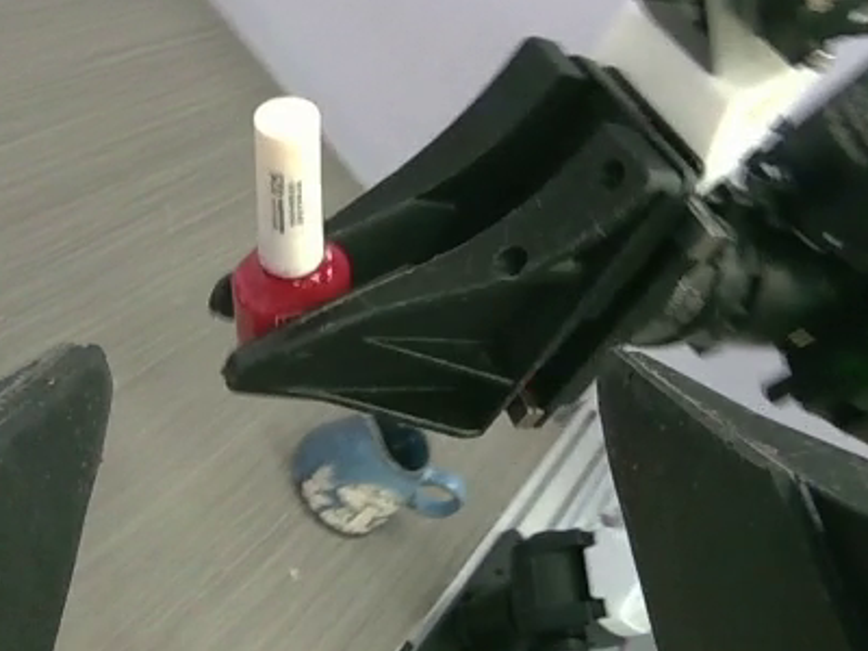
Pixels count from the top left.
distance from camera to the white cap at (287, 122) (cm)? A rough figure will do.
Around 19cm.
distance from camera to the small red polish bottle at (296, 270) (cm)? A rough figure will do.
Around 21cm.
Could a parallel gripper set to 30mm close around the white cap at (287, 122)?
Yep.
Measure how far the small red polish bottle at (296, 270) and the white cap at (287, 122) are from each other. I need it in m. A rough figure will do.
Around 0.04m.
